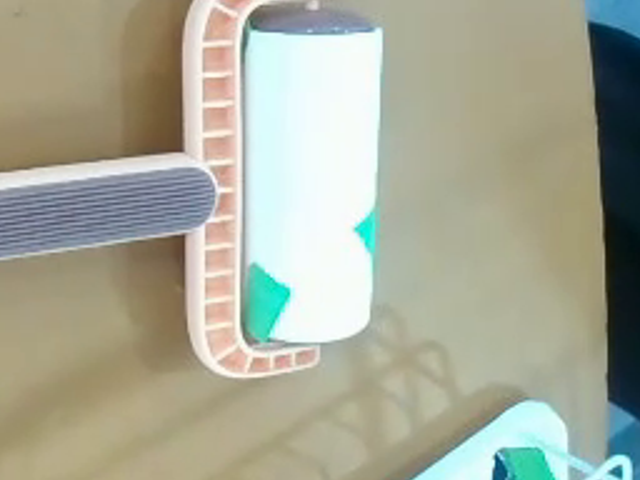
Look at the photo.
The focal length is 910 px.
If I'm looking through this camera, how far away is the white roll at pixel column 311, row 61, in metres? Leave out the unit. 0.250
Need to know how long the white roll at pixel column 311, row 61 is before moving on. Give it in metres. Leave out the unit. 0.103
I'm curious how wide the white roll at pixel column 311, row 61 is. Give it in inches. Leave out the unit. 1.6
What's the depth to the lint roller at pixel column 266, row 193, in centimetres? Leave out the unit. 26.7
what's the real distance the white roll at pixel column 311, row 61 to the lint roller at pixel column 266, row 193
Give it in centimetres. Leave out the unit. 4.2
